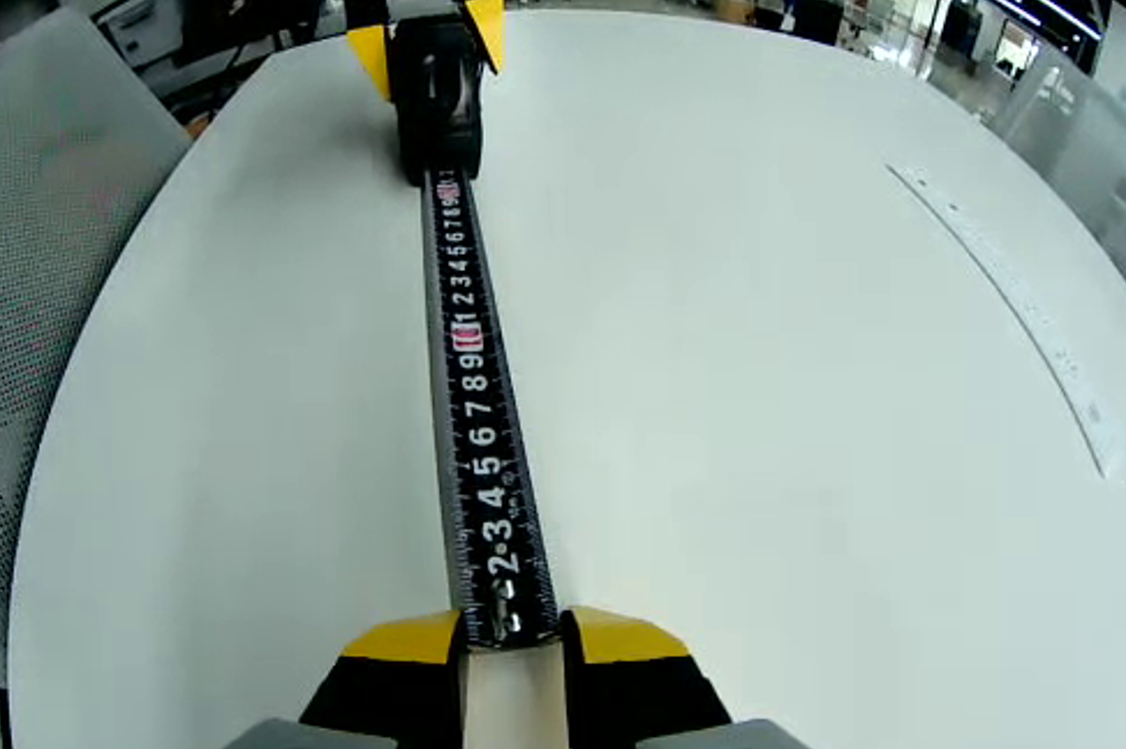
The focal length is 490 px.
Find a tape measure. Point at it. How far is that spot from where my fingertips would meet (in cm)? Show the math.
Where the fingertips would meet: at (516, 606), depth ≈ 12.5 cm
Tape measure: at (491, 521), depth ≈ 12.4 cm
Forward = object depth − fingertip depth = 12.4 − 12.5 = -0.1 cm
Right of the fingertips ≈ -0.7 cm
Down from the fingertips ≈ -2.6 cm
Distance = √(forward² + right² + down²) = √((-0.1)² + (-0.7)² + (-2.6)²) = 2.7 cm
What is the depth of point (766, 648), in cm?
11.8
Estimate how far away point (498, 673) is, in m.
0.120
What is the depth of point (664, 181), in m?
0.252
